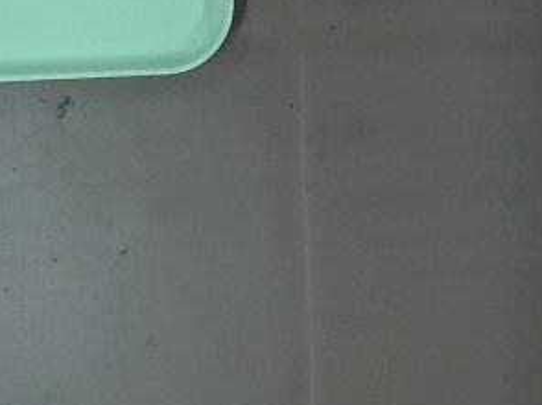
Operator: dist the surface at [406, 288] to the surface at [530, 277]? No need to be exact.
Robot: 7 cm
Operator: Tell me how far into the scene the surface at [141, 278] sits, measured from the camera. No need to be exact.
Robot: 46 cm
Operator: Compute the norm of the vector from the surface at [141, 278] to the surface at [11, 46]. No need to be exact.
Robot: 14 cm
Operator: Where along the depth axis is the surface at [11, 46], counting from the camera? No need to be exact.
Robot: 42 cm
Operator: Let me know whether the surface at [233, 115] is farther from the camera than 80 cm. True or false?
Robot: false
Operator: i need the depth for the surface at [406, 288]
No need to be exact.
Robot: 46 cm
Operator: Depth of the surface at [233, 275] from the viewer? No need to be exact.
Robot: 46 cm
